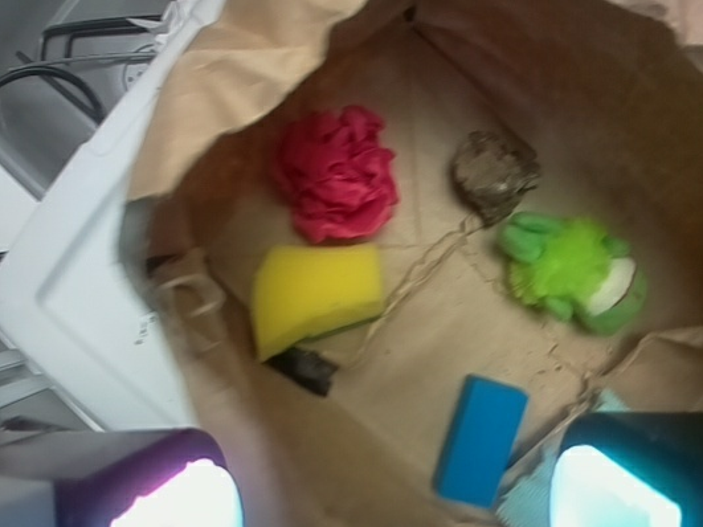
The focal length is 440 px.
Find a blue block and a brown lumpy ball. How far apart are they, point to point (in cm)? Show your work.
Blue block: at (481, 438), depth ≈ 21.1 cm
Brown lumpy ball: at (495, 174), depth ≈ 18.3 cm
Offset in the image plane ≈ 12.0 cm
Depth offset = 21.1 − 18.3 = 2.8 cm
Distance = √(offset in the image plane² + depth offset²) = √(12.0² + 2.8²) = 12.3 cm
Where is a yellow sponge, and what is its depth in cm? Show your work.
Position in the image: (317, 294)
Edge pixels: (249, 306), (383, 289)
Size in pixels = √((383 − 249)² + (306 − 289)²) = 135 px
Real size ≈ 5.8 cm
Depth = focal length × real size / size in pixels = 440 × 5.8 / 135 = 18.9 cm
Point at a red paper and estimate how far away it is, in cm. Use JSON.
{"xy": [336, 174], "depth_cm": 17.7}
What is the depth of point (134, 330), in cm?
22.5
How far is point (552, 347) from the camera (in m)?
0.221
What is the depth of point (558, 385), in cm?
22.2
